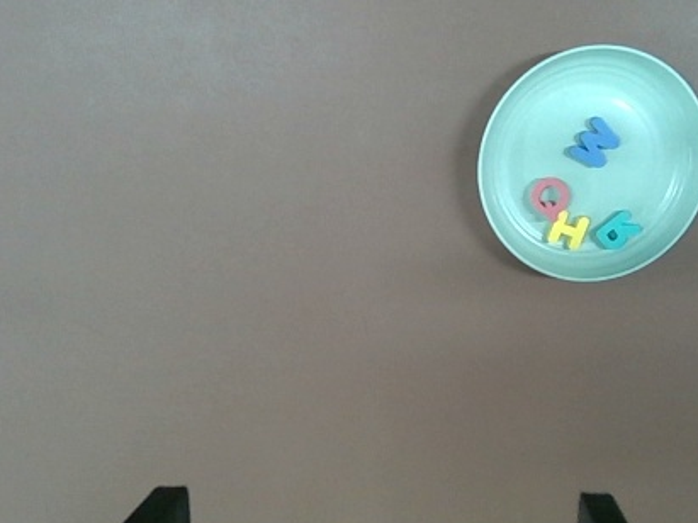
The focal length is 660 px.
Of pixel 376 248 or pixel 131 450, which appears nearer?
pixel 376 248

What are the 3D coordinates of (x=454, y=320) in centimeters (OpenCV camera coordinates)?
(9.9, 5.5, 60.8)

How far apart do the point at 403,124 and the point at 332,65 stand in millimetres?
76

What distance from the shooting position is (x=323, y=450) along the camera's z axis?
2.148 feet

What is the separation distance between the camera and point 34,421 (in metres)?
0.67

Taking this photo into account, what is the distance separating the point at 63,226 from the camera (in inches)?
24.07

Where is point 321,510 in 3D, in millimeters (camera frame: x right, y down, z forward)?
(-27, 255, 674)

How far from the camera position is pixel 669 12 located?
1.712 feet

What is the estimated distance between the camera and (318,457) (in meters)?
0.66

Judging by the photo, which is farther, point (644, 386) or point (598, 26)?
point (644, 386)

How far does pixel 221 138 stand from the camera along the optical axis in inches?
22.80

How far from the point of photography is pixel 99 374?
64.9 centimetres

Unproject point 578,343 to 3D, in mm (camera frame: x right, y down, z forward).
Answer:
(218, 78, 606)

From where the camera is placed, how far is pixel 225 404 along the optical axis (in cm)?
64.8

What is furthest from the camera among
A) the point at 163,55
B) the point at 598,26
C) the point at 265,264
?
the point at 265,264

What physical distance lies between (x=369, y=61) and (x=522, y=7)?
133mm

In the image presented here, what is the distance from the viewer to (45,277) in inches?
24.64

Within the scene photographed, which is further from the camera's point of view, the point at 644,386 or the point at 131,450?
the point at 131,450

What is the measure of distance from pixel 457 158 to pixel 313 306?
0.616 feet

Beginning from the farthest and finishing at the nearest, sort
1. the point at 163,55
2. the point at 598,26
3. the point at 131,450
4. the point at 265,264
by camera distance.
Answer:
the point at 131,450
the point at 265,264
the point at 163,55
the point at 598,26

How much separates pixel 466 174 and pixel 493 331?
0.15 m

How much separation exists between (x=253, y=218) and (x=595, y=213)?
0.30 metres

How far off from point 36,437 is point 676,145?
0.66 m
